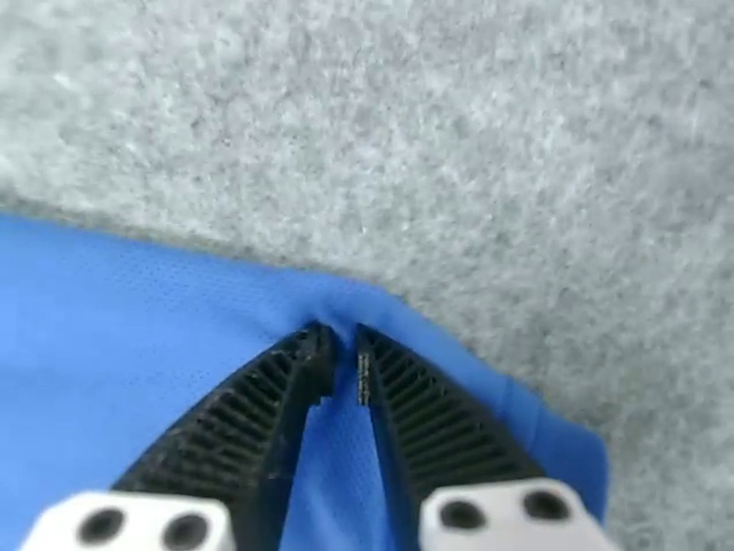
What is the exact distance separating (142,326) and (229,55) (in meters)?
0.063

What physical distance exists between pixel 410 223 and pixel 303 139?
0.029m

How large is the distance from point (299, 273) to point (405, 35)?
0.054m

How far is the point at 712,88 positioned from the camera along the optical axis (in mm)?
101

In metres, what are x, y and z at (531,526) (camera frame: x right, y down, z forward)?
(0.023, 0.035, 0.071)

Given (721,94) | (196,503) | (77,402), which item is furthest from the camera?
(77,402)

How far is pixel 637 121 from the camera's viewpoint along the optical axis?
0.341 ft

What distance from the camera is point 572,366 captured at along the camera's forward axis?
0.120 m

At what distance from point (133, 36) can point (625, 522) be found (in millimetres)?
160

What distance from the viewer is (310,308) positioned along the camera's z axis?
11.8cm

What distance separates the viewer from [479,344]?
0.120 meters

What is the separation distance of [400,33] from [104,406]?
0.357 feet

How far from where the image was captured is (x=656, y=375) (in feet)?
0.389

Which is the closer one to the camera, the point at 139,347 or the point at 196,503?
the point at 196,503

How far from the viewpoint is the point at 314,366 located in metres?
0.116

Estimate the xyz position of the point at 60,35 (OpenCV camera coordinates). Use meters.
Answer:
(-0.062, -0.048, 0.108)

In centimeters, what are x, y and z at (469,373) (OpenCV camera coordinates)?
(2.5, 2.4, 12.0)

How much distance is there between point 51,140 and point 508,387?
0.379ft

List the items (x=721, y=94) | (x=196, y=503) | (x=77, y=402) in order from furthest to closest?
(x=77, y=402), (x=721, y=94), (x=196, y=503)

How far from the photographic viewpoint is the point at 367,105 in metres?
0.107

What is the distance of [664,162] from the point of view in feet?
0.346

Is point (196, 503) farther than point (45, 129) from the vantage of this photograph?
No
